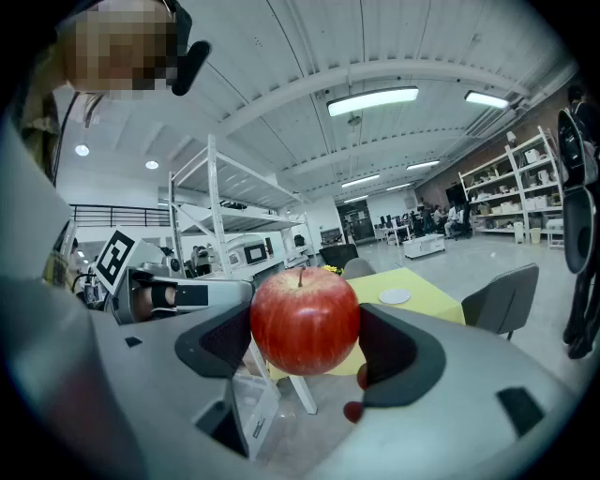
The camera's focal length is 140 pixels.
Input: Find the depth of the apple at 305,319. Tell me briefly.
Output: 0.064 m or so.
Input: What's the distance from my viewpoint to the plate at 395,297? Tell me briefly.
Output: 0.575 m or so.
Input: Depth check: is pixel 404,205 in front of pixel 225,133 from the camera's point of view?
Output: no
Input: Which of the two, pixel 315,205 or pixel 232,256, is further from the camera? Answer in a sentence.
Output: My answer is pixel 315,205.
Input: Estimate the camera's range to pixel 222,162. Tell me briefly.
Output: Around 0.945 m.
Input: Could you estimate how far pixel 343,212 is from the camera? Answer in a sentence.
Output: Its depth is about 5.685 m.
